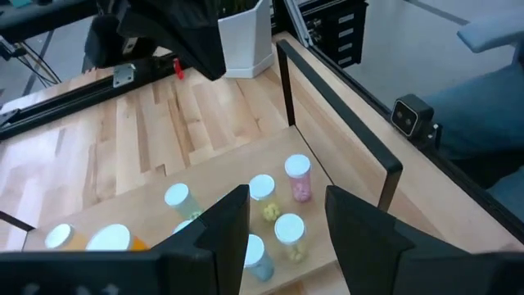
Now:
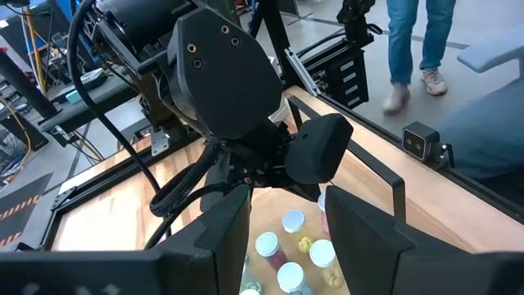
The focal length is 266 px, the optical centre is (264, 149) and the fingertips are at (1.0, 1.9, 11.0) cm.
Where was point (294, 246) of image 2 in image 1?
[259, 213]
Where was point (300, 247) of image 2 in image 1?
[264, 214]
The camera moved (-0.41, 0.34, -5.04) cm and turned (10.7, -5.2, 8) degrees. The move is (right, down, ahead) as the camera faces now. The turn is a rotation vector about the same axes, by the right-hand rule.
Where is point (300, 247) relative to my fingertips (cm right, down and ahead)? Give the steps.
In image 1: (264, 214)
Lens distortion: small
Corrected for the turn = (264, 214) rotated by (-10.7, 5.2, -8) degrees = (302, 268)
Parallax in y = 268 - 247 = 21 px
Pixels from centre = 268 - 149 = 119 px
Depth = (focal length × move down - pixels from centre × move ahead) / parallax = (266 × 0.34 - 119 × (-5.04)) / 21 = (90.44 - (-599.76)) / 21 = 690.2 / 21 = 32.9 cm
Right of the camera = (x - centre x) × depth / focal length = (300 - 264) × 32.9 / 266 = 4.5 cm
Down from the camera = (y - centre y) × depth / focal length = (247 - 149) × 32.9 / 266 = 12.1 cm
From the fingertips = (right, down, depth) - fingertips = (4.5, 12.1, 32.9) - (1.0, 1.9, 11.0) = (3.5, 10.2, 21.9) cm
Between the fingers? no
